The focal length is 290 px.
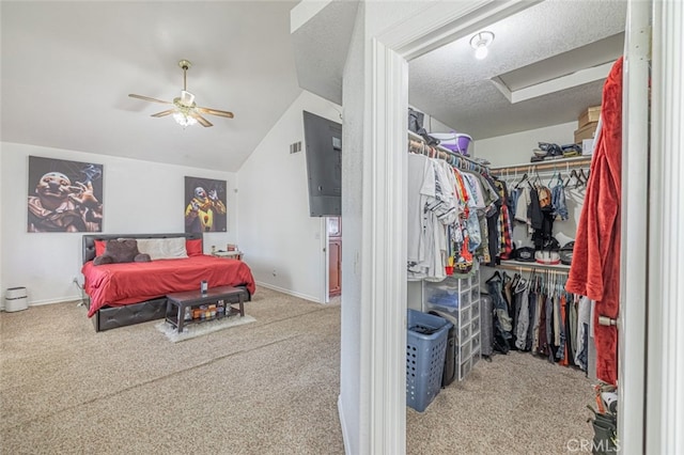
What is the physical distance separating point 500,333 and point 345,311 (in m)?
1.84

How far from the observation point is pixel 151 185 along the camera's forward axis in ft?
17.8

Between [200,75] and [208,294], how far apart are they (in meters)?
2.83

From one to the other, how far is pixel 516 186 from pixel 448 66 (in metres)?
1.61

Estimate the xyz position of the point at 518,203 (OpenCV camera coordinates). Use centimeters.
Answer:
(178, -24, 295)

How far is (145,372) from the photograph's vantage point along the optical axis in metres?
2.44

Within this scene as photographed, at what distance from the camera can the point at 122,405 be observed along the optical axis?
1991 millimetres

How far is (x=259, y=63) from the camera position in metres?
3.90

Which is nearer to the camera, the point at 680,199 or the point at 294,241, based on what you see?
the point at 680,199

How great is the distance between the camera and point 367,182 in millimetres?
1240

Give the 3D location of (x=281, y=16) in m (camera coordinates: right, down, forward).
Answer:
(-0.66, -2.30, 3.19)

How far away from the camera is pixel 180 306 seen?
3258mm

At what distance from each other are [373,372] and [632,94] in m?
1.17

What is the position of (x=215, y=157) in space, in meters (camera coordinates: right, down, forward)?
(-2.51, -1.39, 5.79)

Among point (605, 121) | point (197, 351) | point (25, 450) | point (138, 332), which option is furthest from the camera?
point (138, 332)

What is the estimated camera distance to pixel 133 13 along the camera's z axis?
2920 mm

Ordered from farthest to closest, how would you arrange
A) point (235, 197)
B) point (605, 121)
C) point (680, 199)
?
point (235, 197), point (605, 121), point (680, 199)

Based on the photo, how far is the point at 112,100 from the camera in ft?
13.0

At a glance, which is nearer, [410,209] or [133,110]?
[410,209]

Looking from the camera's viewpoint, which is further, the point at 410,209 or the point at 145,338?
the point at 145,338

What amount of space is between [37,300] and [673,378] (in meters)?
6.46

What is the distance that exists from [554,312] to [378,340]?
2.22m

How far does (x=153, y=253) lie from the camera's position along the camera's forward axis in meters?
4.91
